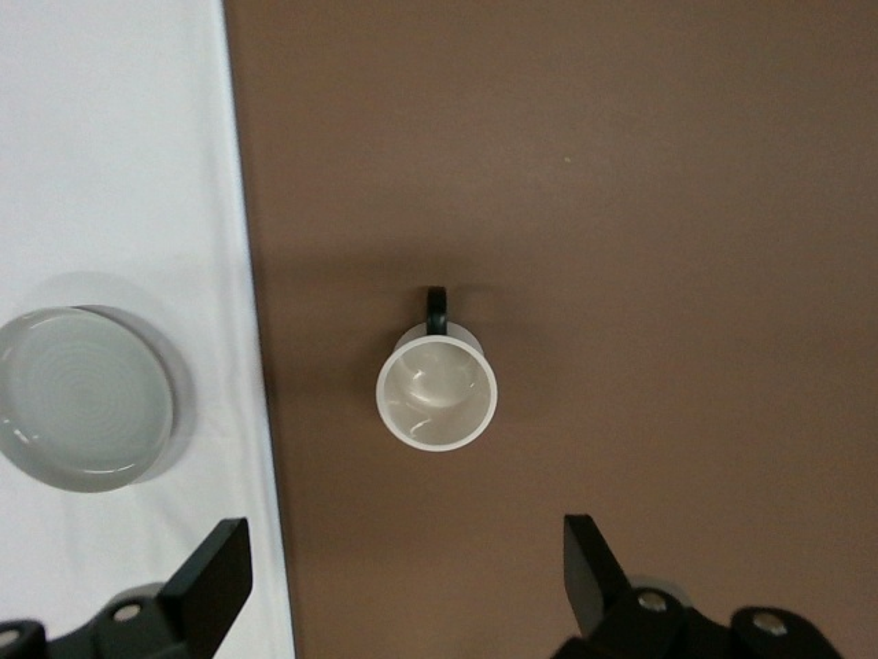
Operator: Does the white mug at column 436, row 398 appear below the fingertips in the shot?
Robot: No
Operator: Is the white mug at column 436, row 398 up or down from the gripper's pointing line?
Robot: Down
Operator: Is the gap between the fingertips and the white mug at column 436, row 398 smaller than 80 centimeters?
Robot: Yes
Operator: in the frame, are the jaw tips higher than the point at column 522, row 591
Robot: Yes
